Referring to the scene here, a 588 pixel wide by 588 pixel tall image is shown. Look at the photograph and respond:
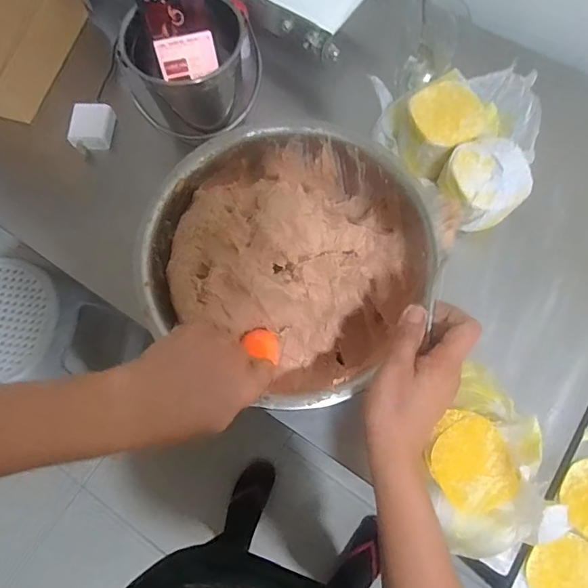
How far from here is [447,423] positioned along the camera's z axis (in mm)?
465

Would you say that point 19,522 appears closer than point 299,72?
No

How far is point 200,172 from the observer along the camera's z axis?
0.476 m

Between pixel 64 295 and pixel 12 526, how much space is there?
0.777 meters

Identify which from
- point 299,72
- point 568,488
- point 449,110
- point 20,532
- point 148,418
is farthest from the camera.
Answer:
point 20,532

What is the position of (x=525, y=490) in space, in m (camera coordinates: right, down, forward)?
(0.216, 0.183, 0.425)

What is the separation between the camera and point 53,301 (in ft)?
3.014

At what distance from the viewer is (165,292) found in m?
0.444

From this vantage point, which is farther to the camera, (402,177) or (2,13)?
(2,13)

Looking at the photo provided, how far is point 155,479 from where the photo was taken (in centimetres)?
135.2

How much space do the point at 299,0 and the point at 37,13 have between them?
37.9 cm

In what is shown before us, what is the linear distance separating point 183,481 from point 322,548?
451 mm

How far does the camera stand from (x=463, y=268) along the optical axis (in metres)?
0.593

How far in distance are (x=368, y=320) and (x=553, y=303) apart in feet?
0.836

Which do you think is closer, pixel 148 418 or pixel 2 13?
pixel 148 418

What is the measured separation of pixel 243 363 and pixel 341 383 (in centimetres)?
10.6

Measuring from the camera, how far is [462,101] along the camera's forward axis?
529 mm

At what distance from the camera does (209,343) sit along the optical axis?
0.321 meters

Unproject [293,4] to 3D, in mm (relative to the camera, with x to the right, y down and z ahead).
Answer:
(-1, -457, 719)

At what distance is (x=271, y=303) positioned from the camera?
0.414 metres

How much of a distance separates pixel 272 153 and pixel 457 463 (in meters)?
0.374

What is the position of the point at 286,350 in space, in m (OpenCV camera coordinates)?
(-0.008, 0.056, 0.450)

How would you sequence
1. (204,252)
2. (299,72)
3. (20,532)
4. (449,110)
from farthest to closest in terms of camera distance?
(20,532) → (299,72) → (449,110) → (204,252)
